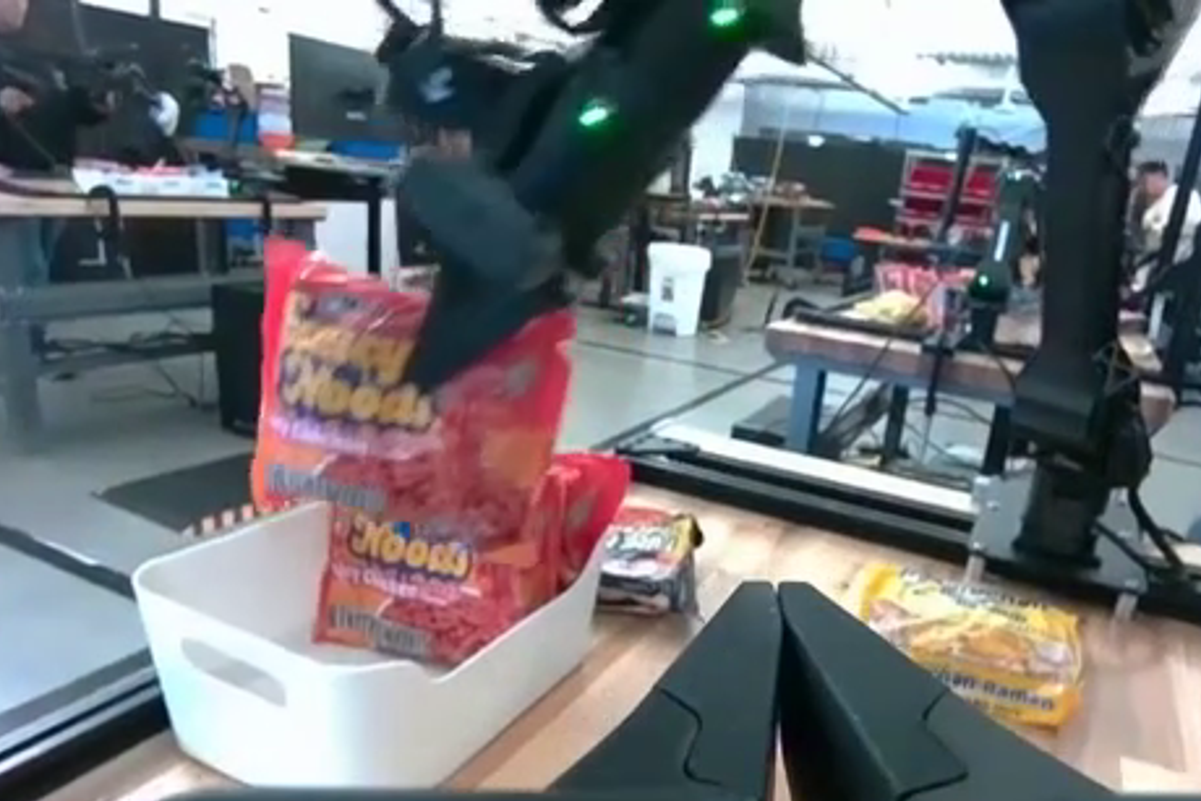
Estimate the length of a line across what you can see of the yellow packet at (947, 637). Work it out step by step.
Actual span ≈ 12.5 cm
Opposite edges: (859, 610), (1078, 678)
Apparent span = √((1078 - 859)² + (678 - 610)²) = 229 px
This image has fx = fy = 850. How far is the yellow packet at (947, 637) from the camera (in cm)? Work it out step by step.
Depth = focal length · actual span / apparent span = 850 · 12.5 / 229 = 46.4 cm
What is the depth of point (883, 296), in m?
2.071
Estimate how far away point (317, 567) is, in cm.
43.9
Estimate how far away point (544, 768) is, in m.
0.385
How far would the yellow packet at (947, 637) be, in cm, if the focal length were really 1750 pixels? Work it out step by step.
Depth = focal length · actual span / apparent span = 1750 · 12.5 / 229 = 95.5 cm
